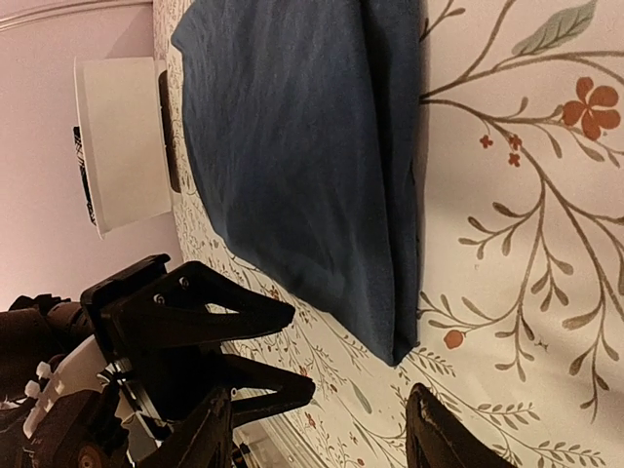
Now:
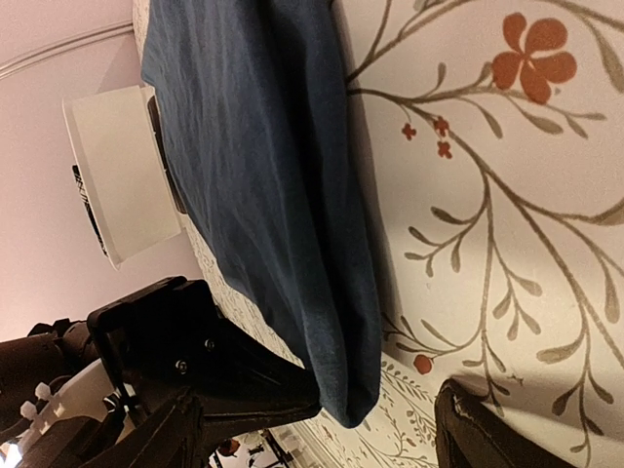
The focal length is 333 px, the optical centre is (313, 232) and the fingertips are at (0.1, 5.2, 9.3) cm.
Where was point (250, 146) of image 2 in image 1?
[328, 124]
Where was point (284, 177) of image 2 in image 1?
[368, 154]
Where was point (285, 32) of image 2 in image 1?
[377, 42]
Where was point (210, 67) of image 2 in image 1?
[283, 48]
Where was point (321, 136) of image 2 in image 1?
[395, 130]
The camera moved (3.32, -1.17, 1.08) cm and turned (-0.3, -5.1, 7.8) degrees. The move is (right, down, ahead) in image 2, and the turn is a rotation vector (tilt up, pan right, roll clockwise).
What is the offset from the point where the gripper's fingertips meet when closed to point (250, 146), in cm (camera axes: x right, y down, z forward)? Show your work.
Match in image 1: (328, 124)
Lens distortion: small
Without the rotation = (328, 124) rotated by (0.3, 5.1, -7.8) degrees = (343, 118)
Disparity in x = 343 − 250 = 93 px
Pixels from centre = 343 − 313 = 30 px
Depth = (focal length × move right − pixels from centre × move ahead) ÷ disparity = (333 × 3.32 − 30 × 1.08) ÷ 93 = (1105.56 − 32.4) ÷ 93 = 1073.16 ÷ 93 = 11.5 cm
Right of the camera = (x − centre x) × depth ÷ focal length = (250 − 313) × 11.5 ÷ 333 = -2.2 cm
Down from the camera = (y − centre y) × depth ÷ focal length = (146 − 232) × 11.5 ÷ 333 = -3.0 cm
From the fingertips = (right, down, depth) − fingertips = (-2.2, -3.0, 11.5) − (0.1, 5.2, 9.3) = (-2.3, -8.2, 2.2) cm
If I closed now, would that point be between the fingertips? no
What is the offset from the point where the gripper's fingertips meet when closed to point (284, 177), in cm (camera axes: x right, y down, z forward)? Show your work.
Match in image 1: (368, 154)
Lens distortion: small
Without the rotation = (368, 154) rotated by (0.3, 5.1, -7.8) degrees = (387, 142)
Disparity in x = 387 − 284 = 103 px
Pixels from centre = 387 − 313 = 74 px
Depth = (focal length × move right − pixels from centre × move ahead) ÷ disparity = (333 × 3.32 − 74 × 1.08) ÷ 103 = (1105.56 − 79.92) ÷ 103 = 1025.64 ÷ 103 = 10.0 cm
Right of the camera = (x − centre x) × depth ÷ focal length = (284 − 313) × 10.0 ÷ 333 = -0.9 cm
Down from the camera = (y − centre y) × depth ÷ focal length = (177 − 232) × 10.0 ÷ 333 = -1.7 cm
From the fingertips = (right, down, depth) − fingertips = (-0.9, -1.7, 10.0) − (0.1, 5.2, 9.3) = (-1.0, -6.9, 0.7) cm
If I closed now, would that point be between the fingertips? no
